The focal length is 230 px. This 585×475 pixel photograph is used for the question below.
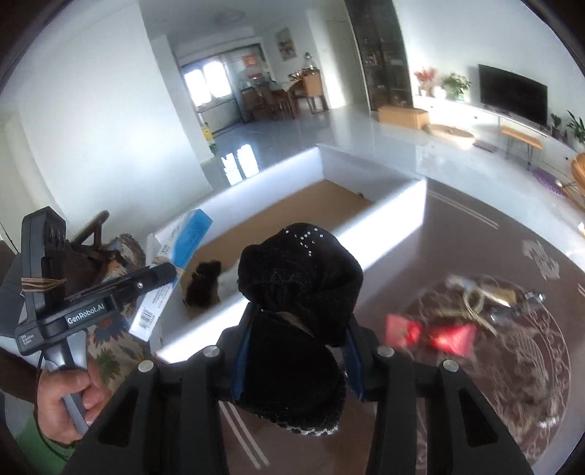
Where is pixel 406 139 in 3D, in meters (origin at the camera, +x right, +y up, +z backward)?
(1.209, 1.237, -2.042)

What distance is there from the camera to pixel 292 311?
0.331 feet

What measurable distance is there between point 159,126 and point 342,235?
1901mm

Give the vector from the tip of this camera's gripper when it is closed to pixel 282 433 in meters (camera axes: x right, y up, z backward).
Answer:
(-0.016, -0.162, -0.060)

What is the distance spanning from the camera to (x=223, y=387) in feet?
0.197

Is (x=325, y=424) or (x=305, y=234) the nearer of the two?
(x=325, y=424)

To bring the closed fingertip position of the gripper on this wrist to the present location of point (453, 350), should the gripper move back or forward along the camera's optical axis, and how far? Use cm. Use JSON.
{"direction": "forward", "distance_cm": 6.4}

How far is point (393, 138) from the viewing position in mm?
2116

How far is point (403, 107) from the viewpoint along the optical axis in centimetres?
228.2

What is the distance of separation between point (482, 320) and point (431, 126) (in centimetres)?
284.1

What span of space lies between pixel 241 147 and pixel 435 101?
108.75 inches

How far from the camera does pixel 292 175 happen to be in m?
0.508

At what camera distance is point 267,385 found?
0.287 ft

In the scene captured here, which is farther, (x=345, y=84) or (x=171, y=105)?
(x=345, y=84)

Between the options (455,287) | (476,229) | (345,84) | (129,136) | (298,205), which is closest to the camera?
(455,287)

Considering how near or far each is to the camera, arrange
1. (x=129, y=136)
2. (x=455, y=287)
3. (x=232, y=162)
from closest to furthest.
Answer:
1. (x=455, y=287)
2. (x=129, y=136)
3. (x=232, y=162)

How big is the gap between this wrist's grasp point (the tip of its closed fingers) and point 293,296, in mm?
33

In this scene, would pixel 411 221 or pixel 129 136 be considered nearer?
pixel 411 221

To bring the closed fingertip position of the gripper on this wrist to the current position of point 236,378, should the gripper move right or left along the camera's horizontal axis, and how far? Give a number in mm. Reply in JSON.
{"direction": "left", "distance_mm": 22}

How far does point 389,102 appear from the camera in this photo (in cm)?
241.9

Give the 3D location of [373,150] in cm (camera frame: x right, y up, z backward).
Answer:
(75.9, 99.9, -196.4)

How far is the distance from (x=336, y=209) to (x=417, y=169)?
5.116 ft

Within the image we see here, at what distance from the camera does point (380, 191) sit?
398mm

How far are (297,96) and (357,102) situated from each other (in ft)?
3.665

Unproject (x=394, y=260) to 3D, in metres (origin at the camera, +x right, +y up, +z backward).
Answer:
(0.151, -0.012, -0.326)

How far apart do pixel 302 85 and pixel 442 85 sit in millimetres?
2455

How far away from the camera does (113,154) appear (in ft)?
4.054
